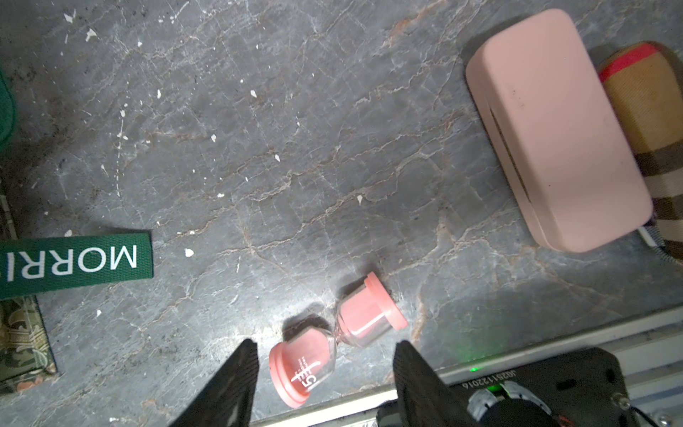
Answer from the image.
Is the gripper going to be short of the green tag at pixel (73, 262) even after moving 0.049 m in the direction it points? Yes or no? yes
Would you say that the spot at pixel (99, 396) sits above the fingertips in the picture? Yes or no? no
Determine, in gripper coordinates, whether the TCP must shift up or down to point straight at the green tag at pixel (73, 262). down
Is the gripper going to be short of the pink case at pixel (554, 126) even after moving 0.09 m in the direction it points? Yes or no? yes
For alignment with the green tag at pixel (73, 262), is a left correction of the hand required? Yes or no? yes
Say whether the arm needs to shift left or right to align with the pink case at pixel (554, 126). right
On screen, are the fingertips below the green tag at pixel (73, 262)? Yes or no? yes
